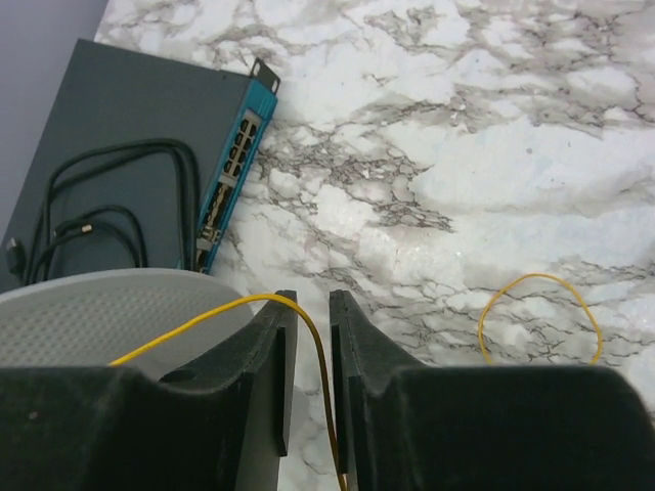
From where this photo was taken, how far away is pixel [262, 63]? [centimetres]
I'd say 37.5 cm.
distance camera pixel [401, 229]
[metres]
The depth is 0.335 m.
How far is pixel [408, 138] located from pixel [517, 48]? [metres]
They're about 0.107 m apart.
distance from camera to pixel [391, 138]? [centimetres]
34.9 cm.
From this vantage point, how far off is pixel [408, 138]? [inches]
That's 13.5 in.
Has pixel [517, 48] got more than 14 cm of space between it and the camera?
Yes.
